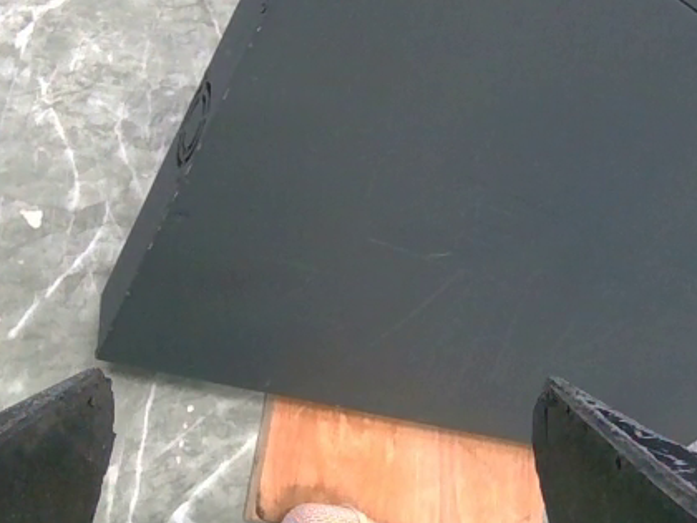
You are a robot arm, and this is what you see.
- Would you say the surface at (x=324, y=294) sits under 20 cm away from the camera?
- no
